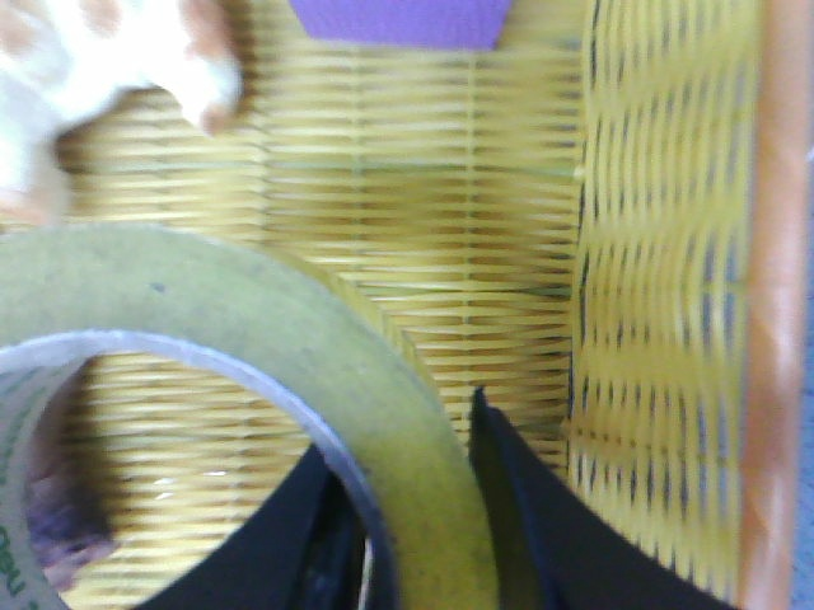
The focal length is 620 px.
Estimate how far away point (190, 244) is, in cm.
8.4
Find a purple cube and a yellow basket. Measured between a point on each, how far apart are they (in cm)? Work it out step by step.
Purple cube: at (434, 24), depth ≈ 19.1 cm
Yellow basket: at (550, 203), depth ≈ 21.7 cm
Difference across the image ≈ 6.6 cm
Depth difference = 21.7 - 19.1 = 2.6 cm
Distance = √(difference across the image² + depth difference²) = √(6.6² + 2.6²) = 7.1 cm
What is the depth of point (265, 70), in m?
0.212
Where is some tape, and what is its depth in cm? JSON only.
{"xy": [89, 291], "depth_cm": 8.3}
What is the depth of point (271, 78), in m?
0.212
